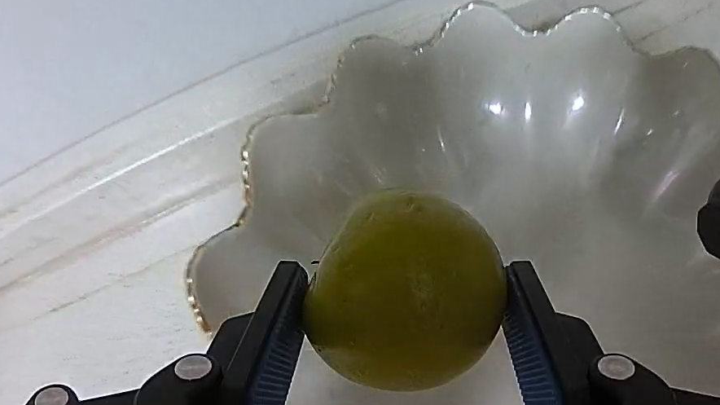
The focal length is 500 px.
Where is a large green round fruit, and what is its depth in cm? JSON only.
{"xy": [406, 295], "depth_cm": 9.1}
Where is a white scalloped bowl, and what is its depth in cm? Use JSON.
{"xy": [587, 151], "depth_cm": 25.3}
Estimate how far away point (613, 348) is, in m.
0.204
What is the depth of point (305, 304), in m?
0.099
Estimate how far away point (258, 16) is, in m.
0.224
